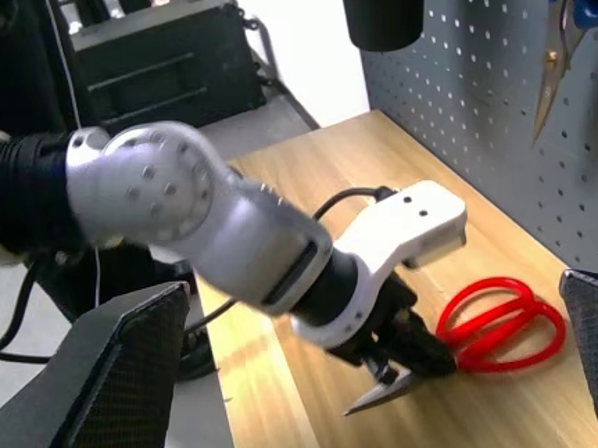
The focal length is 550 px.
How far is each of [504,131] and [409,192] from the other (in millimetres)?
150

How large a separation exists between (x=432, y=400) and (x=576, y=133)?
0.668 ft

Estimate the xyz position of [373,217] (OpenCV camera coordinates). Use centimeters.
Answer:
(4.9, -0.4, 35.1)

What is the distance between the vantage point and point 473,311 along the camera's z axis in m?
0.416

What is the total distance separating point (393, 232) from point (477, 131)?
0.215m

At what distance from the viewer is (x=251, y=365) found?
1.425ft

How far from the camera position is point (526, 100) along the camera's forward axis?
403 mm

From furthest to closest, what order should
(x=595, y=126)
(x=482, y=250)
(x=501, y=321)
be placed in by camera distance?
(x=482, y=250), (x=501, y=321), (x=595, y=126)

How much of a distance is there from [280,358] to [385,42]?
26.7 centimetres

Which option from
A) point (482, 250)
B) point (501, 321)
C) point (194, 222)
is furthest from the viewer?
point (482, 250)

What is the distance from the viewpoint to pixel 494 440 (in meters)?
0.323

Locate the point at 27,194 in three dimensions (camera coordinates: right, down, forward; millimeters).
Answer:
(-133, -14, 276)

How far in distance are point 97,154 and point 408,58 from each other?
1.376 ft

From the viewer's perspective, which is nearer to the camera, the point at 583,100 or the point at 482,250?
the point at 583,100

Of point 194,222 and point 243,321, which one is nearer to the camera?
point 194,222

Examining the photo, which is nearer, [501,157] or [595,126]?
[595,126]

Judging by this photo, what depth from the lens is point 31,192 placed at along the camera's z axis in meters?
0.276

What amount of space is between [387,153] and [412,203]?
0.323 metres

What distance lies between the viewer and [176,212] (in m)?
0.273

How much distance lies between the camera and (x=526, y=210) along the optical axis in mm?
462

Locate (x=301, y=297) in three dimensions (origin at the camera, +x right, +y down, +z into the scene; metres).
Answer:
(0.002, 0.042, 0.312)

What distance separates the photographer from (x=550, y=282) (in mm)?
418

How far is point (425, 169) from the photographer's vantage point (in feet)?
1.988
